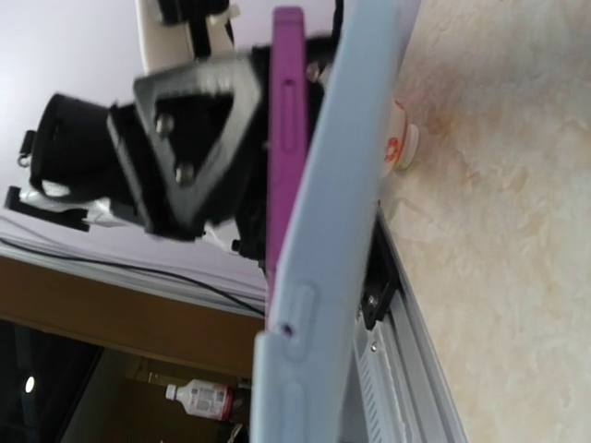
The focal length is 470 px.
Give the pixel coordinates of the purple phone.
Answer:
(284, 138)

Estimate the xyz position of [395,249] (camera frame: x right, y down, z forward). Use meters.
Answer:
(0.108, 0.029, 0.479)

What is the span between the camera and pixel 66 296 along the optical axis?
157.7 cm

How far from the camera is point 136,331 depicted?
160.0 centimetres

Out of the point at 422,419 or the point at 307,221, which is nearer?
the point at 307,221

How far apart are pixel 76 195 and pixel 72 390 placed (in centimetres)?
514.4

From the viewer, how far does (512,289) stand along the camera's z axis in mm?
259

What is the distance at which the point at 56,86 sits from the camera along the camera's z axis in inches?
26.12

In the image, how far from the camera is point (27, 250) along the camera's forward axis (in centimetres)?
77.6

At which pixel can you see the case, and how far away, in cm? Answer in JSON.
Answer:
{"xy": [323, 278], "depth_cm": 7.2}

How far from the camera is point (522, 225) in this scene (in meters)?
0.263

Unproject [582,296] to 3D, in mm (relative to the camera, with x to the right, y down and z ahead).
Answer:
(137, 35, 198)

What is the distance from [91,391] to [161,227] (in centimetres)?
554.3

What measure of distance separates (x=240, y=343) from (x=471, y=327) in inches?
55.73

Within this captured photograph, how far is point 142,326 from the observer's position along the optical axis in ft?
5.267

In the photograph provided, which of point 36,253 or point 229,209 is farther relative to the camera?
point 36,253

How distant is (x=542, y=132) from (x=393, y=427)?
25.4 cm

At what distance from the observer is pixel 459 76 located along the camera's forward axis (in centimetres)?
40.6

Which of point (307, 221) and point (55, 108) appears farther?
point (55, 108)
